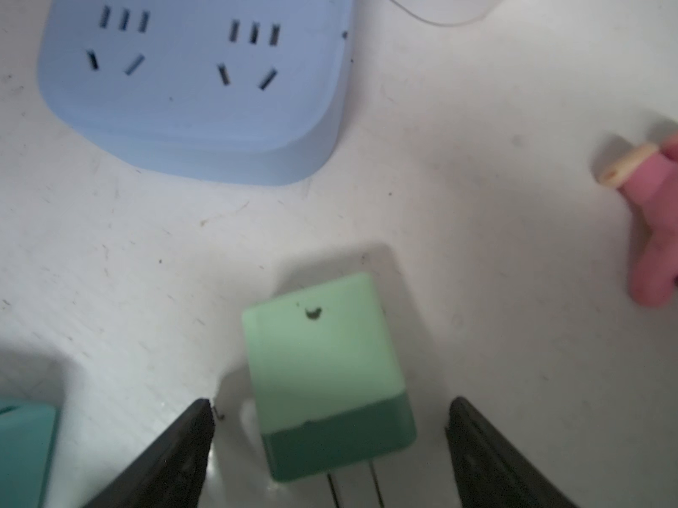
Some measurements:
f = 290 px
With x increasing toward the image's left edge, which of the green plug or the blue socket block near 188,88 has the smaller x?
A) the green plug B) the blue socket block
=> A) the green plug
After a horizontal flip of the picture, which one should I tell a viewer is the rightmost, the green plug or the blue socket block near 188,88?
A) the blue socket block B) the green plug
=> A) the blue socket block
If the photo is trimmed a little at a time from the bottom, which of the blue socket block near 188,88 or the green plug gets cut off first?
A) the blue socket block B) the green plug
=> B) the green plug
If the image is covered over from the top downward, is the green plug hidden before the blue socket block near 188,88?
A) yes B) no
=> B) no
